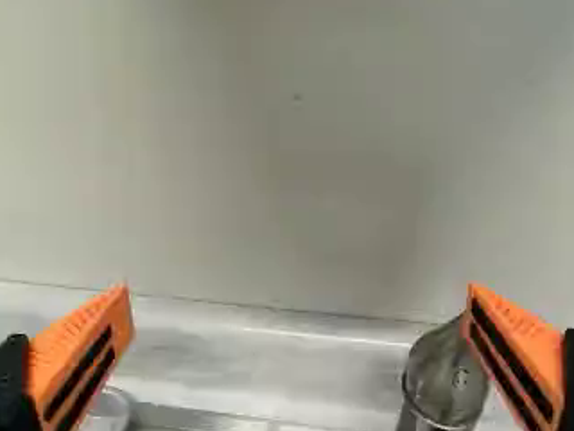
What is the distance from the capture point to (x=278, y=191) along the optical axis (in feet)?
1.075

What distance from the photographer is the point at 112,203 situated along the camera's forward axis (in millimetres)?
359

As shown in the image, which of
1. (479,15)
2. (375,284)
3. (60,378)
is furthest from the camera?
(375,284)

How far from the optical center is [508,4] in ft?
0.759

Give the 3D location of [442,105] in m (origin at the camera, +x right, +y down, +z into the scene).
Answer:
(0.100, -0.071, 0.271)

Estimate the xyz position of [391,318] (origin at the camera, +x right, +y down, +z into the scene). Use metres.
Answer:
(0.095, 0.093, 0.389)

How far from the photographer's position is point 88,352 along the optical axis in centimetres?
15.0

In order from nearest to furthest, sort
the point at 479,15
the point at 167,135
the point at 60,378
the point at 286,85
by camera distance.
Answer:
the point at 60,378, the point at 479,15, the point at 286,85, the point at 167,135

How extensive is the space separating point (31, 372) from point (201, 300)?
286 millimetres

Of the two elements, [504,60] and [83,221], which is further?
[83,221]

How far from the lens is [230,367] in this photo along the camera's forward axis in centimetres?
41.7

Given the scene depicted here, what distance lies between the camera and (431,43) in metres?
0.250

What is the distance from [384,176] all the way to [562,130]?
11.6cm

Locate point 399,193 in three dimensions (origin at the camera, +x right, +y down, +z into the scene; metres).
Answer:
(0.083, -0.016, 0.313)

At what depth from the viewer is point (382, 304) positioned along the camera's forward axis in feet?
1.250

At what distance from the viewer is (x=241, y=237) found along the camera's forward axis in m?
0.360

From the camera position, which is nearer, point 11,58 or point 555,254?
point 11,58

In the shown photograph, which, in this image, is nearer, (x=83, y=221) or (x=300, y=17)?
(x=300, y=17)

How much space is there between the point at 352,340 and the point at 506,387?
23.8cm

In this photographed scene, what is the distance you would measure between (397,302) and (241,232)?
0.150 meters

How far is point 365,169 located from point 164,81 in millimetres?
151

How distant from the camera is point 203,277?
1.294 ft

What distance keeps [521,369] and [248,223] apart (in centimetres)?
24.0
